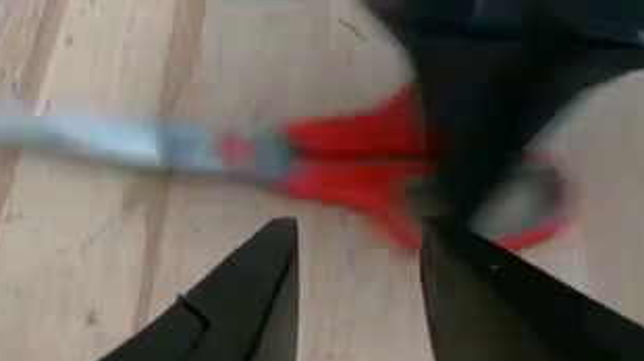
- What is the depth value of the spot at x=628, y=262?
- 23.6 cm
- how far away is the spot at x=640, y=339 from the camera in this shot
- 6.8 cm
- How distant is the spot at x=499, y=227 from the spot at x=628, y=262?
- 4.7 cm
- Work out how far the spot at x=397, y=297 is from the spot at x=32, y=94.
- 13.3 cm
